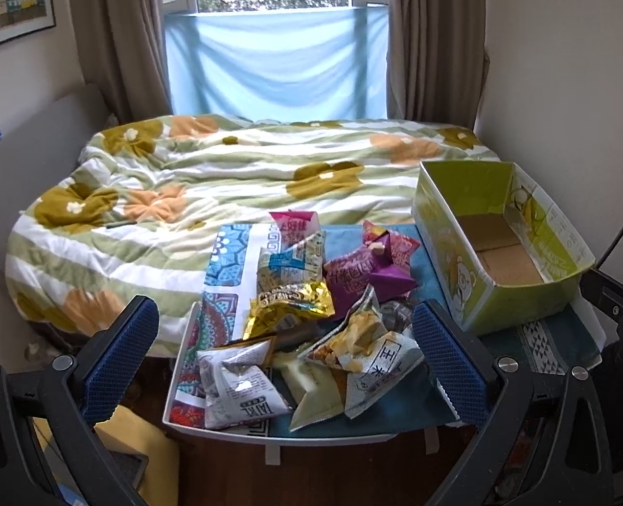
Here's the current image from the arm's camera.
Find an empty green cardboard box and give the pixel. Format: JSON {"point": [502, 246]}
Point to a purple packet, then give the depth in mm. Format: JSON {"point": [365, 276], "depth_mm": 381}
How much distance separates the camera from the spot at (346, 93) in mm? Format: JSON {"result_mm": 1493}
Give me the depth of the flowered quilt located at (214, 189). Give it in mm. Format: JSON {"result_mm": 998}
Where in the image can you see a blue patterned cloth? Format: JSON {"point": [390, 409]}
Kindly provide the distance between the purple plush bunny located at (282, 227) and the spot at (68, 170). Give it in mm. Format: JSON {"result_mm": null}
